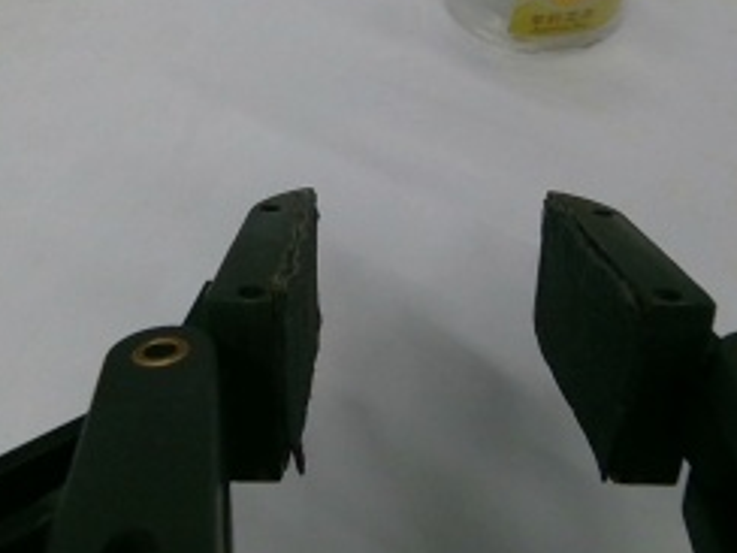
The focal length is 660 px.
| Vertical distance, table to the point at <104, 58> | 0.0 centimetres. |
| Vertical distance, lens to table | 11.2 centimetres. |
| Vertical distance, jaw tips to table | 1.7 centimetres. |
